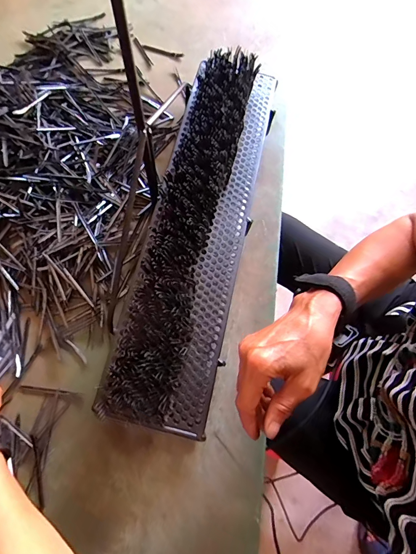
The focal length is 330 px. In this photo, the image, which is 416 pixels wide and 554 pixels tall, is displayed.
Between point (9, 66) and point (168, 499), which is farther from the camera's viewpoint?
point (9, 66)

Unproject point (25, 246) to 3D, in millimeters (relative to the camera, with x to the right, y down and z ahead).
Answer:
(-288, -49, 504)

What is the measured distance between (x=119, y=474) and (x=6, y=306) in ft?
0.963

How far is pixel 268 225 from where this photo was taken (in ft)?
1.895

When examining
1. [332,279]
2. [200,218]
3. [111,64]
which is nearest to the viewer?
[332,279]

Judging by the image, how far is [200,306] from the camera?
461mm

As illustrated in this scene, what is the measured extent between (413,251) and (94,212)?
457 millimetres

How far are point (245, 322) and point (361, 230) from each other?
0.875 m

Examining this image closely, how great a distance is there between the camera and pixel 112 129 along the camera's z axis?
578 mm

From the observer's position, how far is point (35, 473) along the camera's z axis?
453mm

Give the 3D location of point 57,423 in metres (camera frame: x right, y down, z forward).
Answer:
(-0.212, 0.204, 0.473)

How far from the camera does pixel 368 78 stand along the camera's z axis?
1.054 meters

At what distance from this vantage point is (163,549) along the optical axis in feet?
1.432

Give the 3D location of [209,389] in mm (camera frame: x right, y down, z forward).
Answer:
(1, 142, 438)

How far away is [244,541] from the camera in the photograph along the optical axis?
1.448ft

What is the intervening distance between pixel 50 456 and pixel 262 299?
37.4cm

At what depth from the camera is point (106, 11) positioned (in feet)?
2.181

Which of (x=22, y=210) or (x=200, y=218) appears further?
(x=22, y=210)

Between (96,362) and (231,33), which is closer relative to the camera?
(96,362)

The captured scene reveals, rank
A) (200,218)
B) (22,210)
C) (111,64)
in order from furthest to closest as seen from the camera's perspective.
1. (111,64)
2. (22,210)
3. (200,218)

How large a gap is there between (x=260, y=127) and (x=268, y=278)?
0.843ft

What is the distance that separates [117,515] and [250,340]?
32.7 cm

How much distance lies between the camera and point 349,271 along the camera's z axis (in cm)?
35.3
